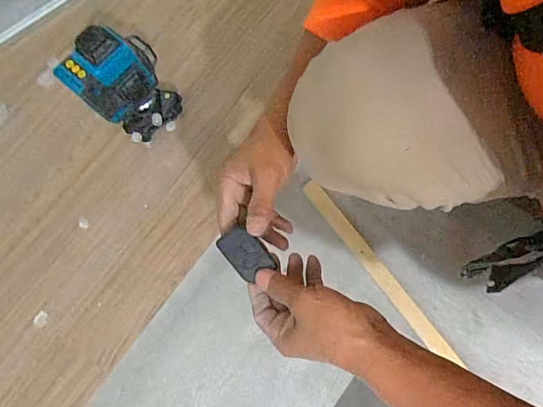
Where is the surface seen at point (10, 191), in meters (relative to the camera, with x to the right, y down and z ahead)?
(-0.452, -0.021, 0.749)

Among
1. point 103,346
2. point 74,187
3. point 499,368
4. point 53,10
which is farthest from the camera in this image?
point 53,10

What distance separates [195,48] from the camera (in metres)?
0.768

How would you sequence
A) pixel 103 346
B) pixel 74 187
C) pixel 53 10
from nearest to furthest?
pixel 103 346 → pixel 74 187 → pixel 53 10

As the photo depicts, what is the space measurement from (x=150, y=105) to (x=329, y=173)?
16.30 inches

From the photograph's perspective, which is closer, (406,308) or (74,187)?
(406,308)

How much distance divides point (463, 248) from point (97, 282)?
0.587m

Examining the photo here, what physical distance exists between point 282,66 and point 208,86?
0.462 feet

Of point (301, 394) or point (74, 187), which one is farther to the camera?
point (74, 187)

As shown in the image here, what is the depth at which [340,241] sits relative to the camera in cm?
63.6

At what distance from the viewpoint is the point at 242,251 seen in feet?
1.330

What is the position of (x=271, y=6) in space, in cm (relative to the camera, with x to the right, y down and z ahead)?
(0.2, -37.4, 77.6)

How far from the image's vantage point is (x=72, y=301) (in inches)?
27.12

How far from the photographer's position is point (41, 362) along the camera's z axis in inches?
26.52

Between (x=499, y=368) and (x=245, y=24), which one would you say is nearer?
(x=499, y=368)

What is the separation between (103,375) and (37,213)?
0.295 m

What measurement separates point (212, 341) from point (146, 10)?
61.5cm

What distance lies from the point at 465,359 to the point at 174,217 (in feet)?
1.681

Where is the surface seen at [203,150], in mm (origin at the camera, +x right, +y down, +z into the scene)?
(-118, -93, 726)

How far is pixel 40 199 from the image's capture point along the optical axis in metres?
0.734

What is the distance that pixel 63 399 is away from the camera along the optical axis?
0.652 metres

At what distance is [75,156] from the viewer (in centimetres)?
75.0

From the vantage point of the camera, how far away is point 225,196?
423mm
